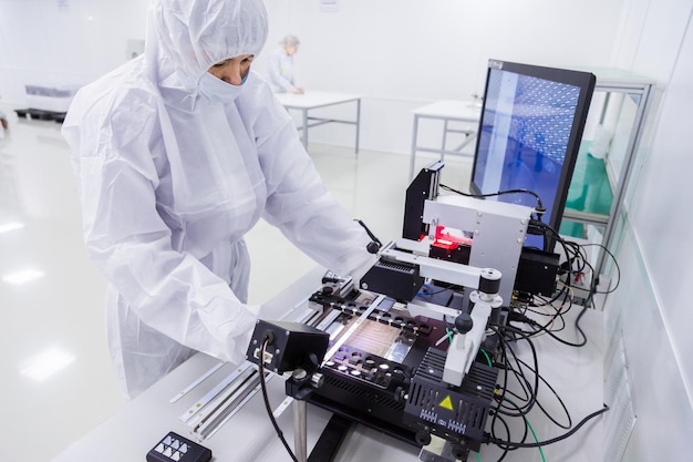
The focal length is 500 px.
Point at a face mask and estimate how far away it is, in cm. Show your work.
Location: (219, 89)
Endpoints: (197, 84), (239, 92)
Apparent size = √((239 - 197)² + (92 - 84)²) = 43 px
Actual size ≈ 10.8 cm
Depth = focal length · actual size / apparent size = 500 · 10.8 / 43 = 125.6 cm
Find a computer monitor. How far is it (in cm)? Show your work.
Location: (531, 137)
Endpoints: (525, 244), (536, 67)
Apparent size = √((536 - 525)² + (244 - 67)²) = 177 px
Actual size ≈ 53.9 cm
Depth = focal length · actual size / apparent size = 500 · 53.9 / 177 = 152.3 cm
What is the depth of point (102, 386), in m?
2.247
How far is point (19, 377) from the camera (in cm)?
226.3
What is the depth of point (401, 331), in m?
1.181
